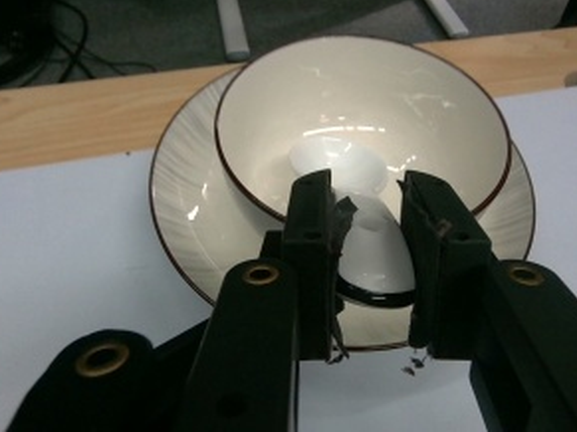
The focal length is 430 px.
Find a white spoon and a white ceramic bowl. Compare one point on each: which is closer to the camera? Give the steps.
White spoon: pixel (383, 268), depth ≈ 9.6 cm
White ceramic bowl: pixel (365, 90), depth ≈ 20.9 cm
Compare the depths: 9.6 < 20.9
Closer: white spoon
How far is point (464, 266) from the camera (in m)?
0.078
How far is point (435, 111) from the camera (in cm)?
20.0
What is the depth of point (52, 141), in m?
0.269
